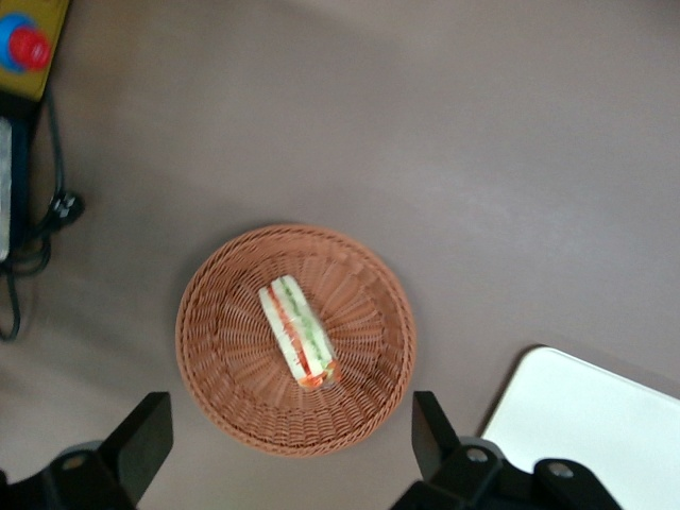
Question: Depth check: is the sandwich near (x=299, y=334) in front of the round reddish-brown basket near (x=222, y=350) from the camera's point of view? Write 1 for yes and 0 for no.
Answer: 1

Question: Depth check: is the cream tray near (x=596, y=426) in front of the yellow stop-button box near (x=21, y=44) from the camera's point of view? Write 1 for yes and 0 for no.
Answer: 0

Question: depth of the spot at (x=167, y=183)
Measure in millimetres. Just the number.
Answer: 530

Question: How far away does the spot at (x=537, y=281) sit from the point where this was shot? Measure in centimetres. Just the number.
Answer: 53.6

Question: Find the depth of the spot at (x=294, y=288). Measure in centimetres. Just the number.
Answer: 50.5

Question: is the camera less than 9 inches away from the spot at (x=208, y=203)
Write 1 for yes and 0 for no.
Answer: 0

